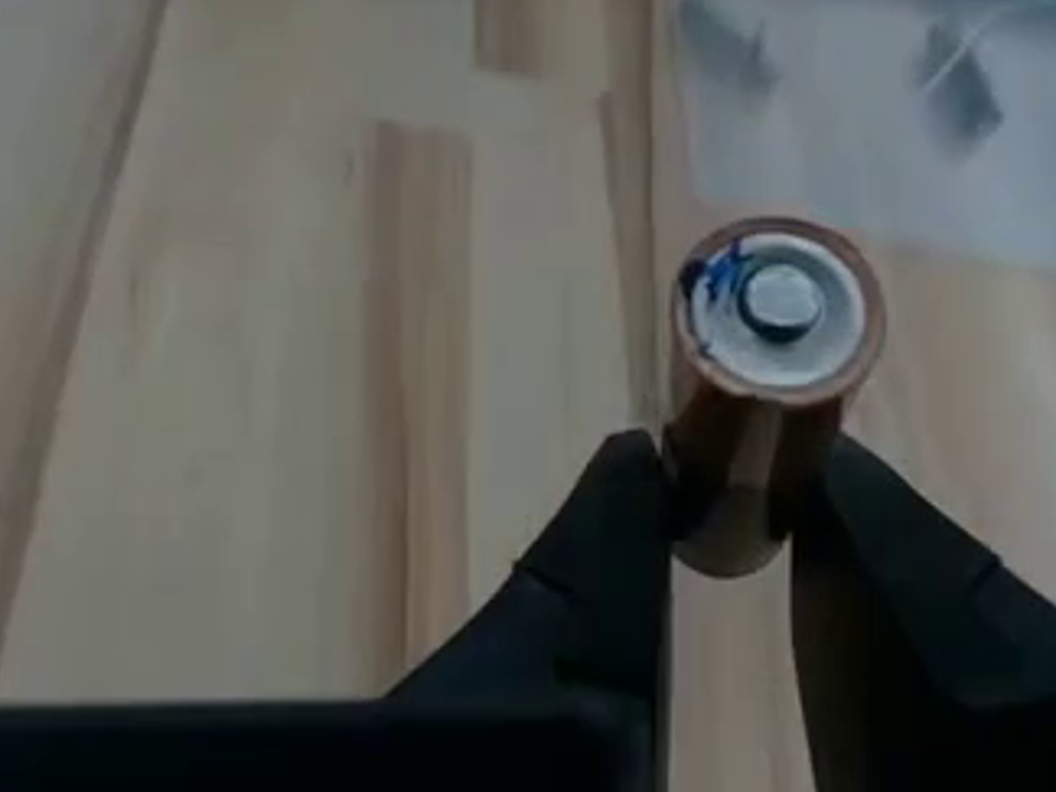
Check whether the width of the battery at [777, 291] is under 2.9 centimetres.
yes
